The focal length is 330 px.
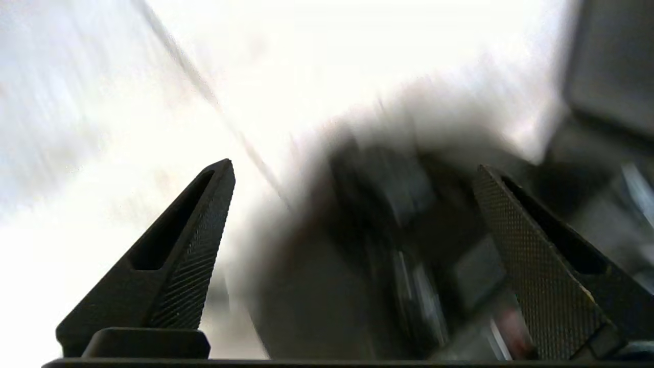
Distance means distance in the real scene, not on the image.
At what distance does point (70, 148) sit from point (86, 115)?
29 millimetres

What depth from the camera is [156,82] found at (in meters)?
0.274

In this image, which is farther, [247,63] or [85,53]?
[247,63]

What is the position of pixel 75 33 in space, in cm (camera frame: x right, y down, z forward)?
(-17.1, -10.6, 22.8)

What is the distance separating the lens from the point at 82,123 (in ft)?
0.839

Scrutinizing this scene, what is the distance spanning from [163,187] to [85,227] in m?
0.072

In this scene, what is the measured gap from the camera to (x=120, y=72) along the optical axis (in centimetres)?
25.5

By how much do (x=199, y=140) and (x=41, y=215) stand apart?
138 millimetres

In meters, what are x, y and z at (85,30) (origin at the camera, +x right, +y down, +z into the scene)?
(-0.167, -0.109, 0.230)

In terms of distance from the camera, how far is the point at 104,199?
0.294 meters

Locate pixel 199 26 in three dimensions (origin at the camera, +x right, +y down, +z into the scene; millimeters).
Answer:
(-105, -133, 274)

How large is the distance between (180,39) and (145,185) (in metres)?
0.135

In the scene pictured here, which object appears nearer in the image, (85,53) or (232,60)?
(85,53)

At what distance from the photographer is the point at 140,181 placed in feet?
1.007

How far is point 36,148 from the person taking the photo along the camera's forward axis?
245 mm

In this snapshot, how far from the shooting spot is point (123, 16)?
240 mm

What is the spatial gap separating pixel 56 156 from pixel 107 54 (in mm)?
88

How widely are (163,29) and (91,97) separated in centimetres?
7.5

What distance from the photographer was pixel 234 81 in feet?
1.045

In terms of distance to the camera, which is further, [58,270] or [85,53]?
[58,270]
